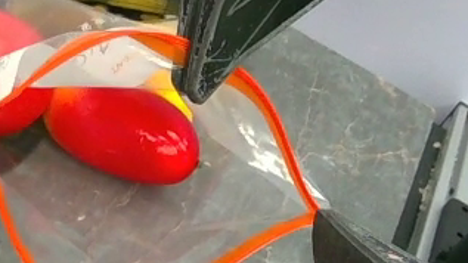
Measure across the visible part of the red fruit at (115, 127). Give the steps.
True size ~ 10.6 cm
Opposite edges: (50, 106), (198, 155)
Size in the image = sqrt((198 - 50)**2 + (155 - 106)**2) = 156 px
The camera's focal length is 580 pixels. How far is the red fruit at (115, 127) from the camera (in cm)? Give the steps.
Distance from the camera = focal length * true size / size in the image = 580 * 10.6 / 156 = 39.4 cm
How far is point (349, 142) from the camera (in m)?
0.54
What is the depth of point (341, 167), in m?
0.51
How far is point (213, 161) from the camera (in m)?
0.46
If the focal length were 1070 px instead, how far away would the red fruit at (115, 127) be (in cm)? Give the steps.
Distance from the camera = focal length * true size / size in the image = 1070 * 10.6 / 156 = 72.7 cm
